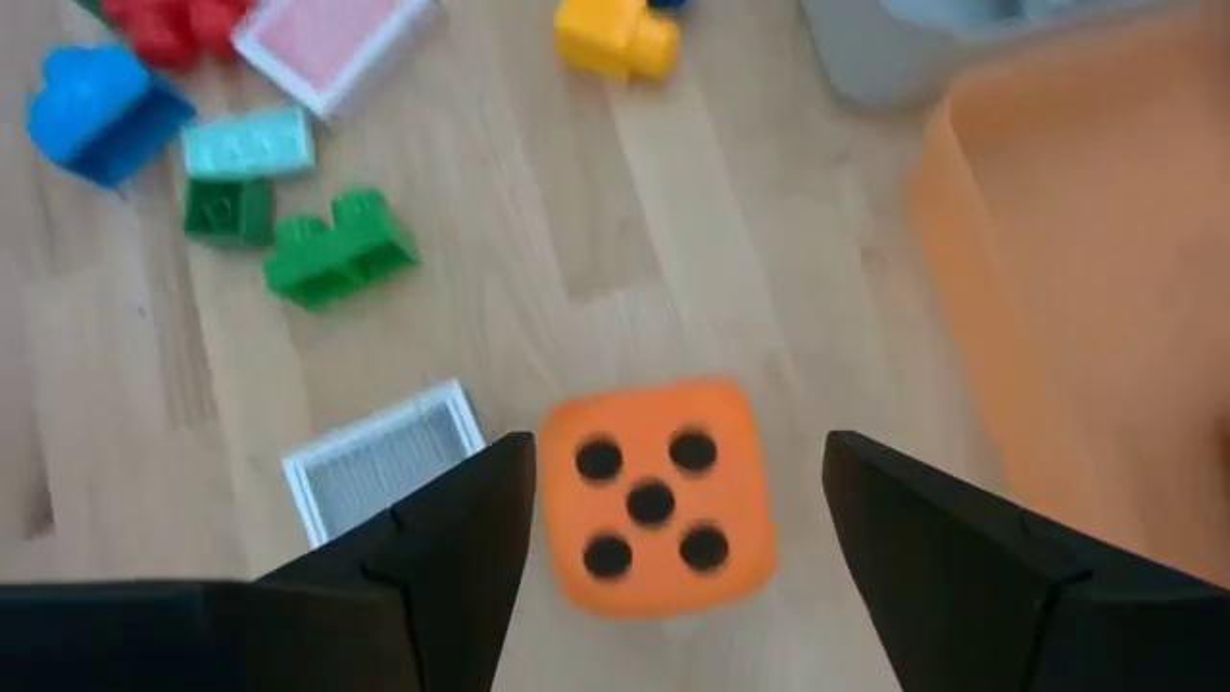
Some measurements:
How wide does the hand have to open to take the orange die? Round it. About 8 cm
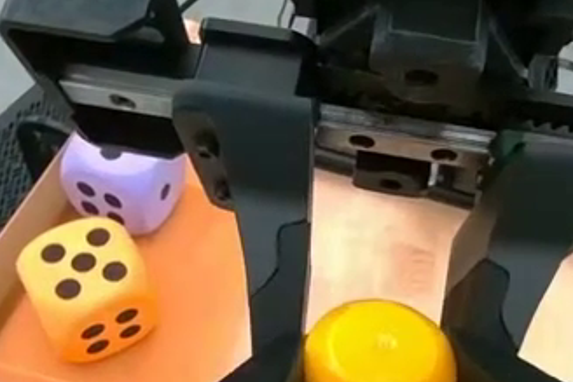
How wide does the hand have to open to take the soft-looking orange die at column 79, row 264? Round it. About 8 cm
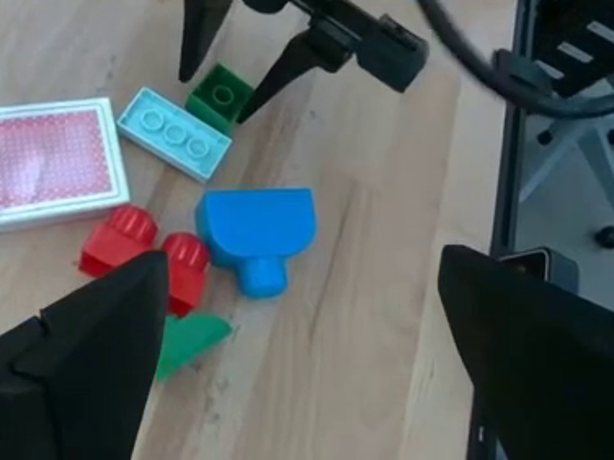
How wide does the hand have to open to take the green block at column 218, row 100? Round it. About 3 cm
